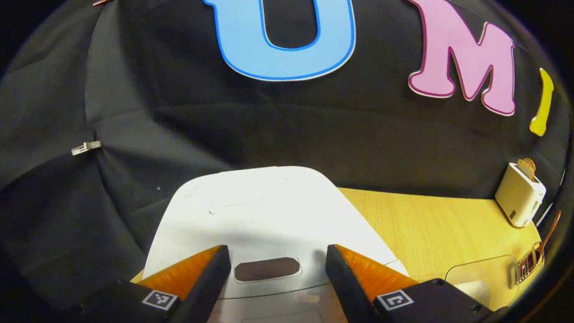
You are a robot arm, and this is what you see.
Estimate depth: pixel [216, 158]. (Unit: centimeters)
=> 59.3
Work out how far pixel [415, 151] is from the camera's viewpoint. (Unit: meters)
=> 0.413
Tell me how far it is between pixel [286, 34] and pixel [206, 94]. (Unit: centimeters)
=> 25.3
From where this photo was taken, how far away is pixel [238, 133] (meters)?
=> 0.504
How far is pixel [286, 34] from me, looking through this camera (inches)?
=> 12.5
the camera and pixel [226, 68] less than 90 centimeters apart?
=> Yes
